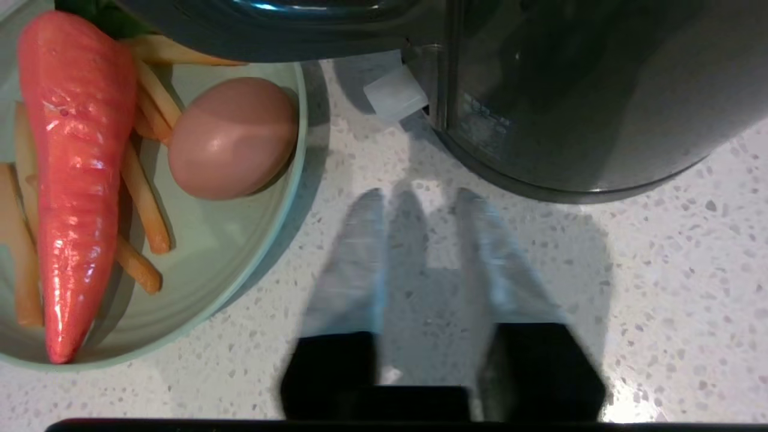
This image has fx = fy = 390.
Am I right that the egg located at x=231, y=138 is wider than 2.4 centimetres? Yes
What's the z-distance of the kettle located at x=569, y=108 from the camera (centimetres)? 10.2
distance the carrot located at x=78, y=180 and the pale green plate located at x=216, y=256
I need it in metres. 0.065
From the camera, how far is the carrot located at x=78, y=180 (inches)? 6.6
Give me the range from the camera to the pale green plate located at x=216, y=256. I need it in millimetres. 186
